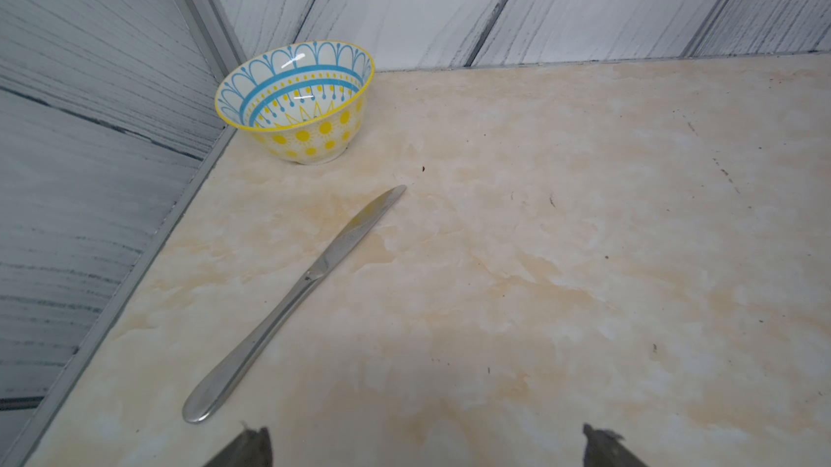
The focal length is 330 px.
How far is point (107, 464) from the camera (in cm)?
15.6
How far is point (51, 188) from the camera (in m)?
0.235
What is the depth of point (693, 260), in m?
0.196
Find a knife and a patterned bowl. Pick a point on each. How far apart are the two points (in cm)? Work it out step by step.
Knife: at (222, 379), depth ~ 17.4 cm
Patterned bowl: at (291, 95), depth ~ 29.6 cm
Gap across the image ~ 19.6 cm
Depth gap = 29.6 - 17.4 = 12.2 cm
Total distance = sqrt(gap across the image**2 + depth gap**2) = sqrt(19.6**2 + 12.2**2) = 23.1 cm
